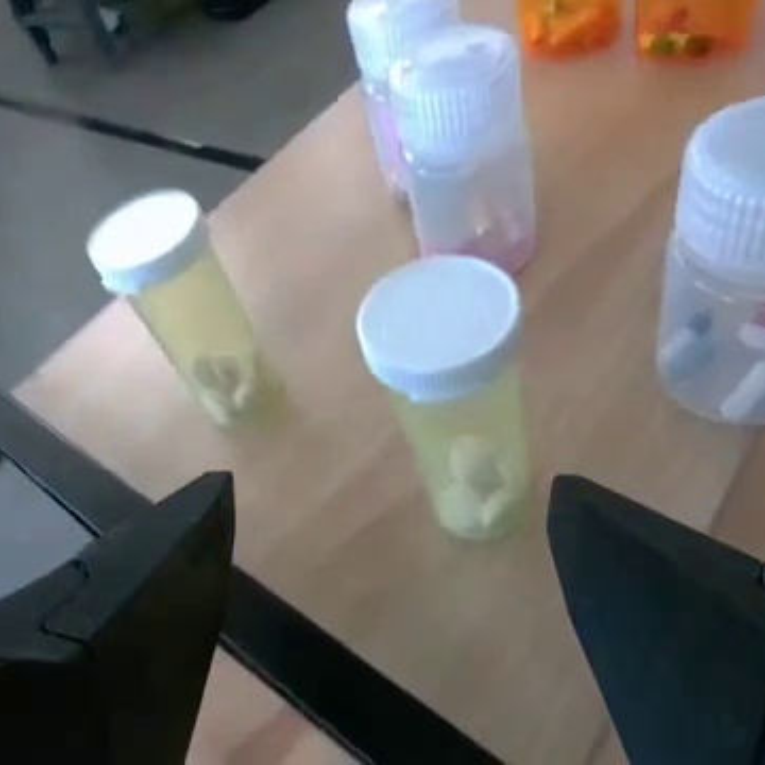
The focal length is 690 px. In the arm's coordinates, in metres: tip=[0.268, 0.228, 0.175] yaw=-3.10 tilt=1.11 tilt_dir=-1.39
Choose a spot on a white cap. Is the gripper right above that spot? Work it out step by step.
White cap: at (438, 315)
Where the gripper would land: (452, 624)
Gap right in the picture ≈ 0.011 m (measured parallel to the ground, though from here the point appears left of the landing spot)
Gap up in the picture ≈ 0.025 m
Picture right, in the arm's axes = (cos(yaw), sin(yaw)) = (cos(-3.10), sin(-3.10)) = (-0.999, -0.042)
Picture up, in the arm's axes = (-sin(yaw), cos(yaw)) = (0.042, -0.999)
Move = gap right × picture right + gap up × picture up = 0.011 × (-0.999, -0.042) + 0.025 × (0.042, -0.999) = (-0.010, -0.025) m
Goal = tip + move = (0.268, 0.228) + (-0.010, -0.025) = (0.258, 0.203) m
Length of the move = √((-0.010)² + (-0.025)²) = 0.027 m
Lined up (within 0.02 m)? 0.027 ≥ 0.02, so no
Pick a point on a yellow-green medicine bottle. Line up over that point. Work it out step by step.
Yellow-green medicine bottle: at (151, 251)
Where the gripper would land: (452, 624)
Gap right in the picture ≈ -0.048 m
Gap up in the picture ≈ 0.061 m
Picture right, in the arm's axes = (cos(yaw), sin(yaw)) = (cos(-3.10), sin(-3.10)) = (-0.999, -0.042)
Picture up, in the arm's axes = (-sin(yaw), cos(yaw)) = (0.042, -0.999)
Move = gap right × picture right + gap up × picture up = -0.048 × (-0.999, -0.042) + 0.061 × (0.042, -0.999) = (0.051, -0.059) m
Goal = tip + move = (0.268, 0.228) + (0.051, -0.059) = (0.319, 0.169) m
Length of the move = √(0.051² + (-0.059)²) = 0.078 m
Lined up already (within 0.02 m)? 0.078 ≥ 0.02, so no
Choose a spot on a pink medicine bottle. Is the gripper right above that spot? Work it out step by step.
Pink medicine bottle: at (457, 77)
Where the gripper would land: (452, 624)
Gap right in the picture ≈ 0.023 m
Gap up in the picture ≈ 0.102 m
Picture right, in the arm's axes = (cos(yaw), sin(yaw)) = (cos(-3.10), sin(-3.10)) = (-0.999, -0.042)
Picture up, in the arm's axes = (-sin(yaw), cos(yaw)) = (0.042, -0.999)
Move = gap right × picture right + gap up × picture up = 0.023 × (-0.999, -0.042) + 0.102 × (0.042, -0.999) = (-0.019, -0.103) m
Goal = tip + move = (0.268, 0.228) + (-0.019, -0.103) = (0.249, 0.125) m
Length of the move = √((-0.019)² + (-0.103)²) = 0.105 m
Lined up (within 0.02 m)? 0.105 ≥ 0.02, so no
